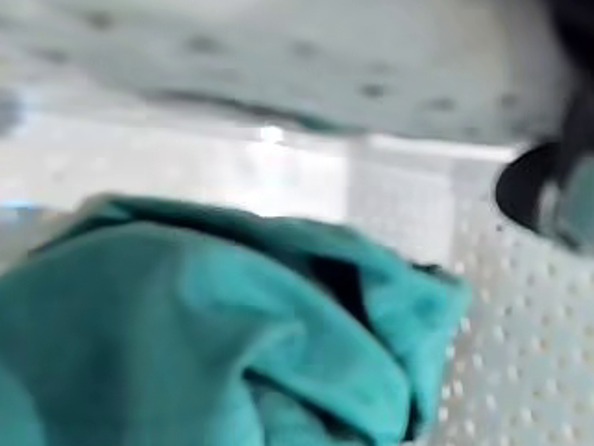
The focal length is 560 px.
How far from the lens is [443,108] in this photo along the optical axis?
74 millimetres

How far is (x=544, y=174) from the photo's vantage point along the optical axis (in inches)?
2.88

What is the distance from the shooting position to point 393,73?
6.7 cm

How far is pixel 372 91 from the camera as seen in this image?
0.07 metres

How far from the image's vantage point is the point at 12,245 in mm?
152

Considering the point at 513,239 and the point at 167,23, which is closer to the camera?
the point at 167,23

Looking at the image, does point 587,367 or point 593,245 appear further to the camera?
point 587,367

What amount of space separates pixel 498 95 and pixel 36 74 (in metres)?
0.06

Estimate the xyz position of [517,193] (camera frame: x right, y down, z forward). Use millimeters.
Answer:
(34, -4, 82)

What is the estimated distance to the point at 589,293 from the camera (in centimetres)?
18.2

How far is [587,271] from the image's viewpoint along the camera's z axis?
7.18 inches

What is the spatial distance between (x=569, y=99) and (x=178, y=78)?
52 millimetres

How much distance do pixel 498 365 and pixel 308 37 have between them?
0.19m

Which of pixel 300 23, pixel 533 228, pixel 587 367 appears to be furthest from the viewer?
pixel 587 367

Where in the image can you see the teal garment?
[124,341]

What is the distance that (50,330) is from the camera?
0.337 feet

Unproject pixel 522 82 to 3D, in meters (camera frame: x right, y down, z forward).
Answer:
(0.028, -0.018, 0.065)
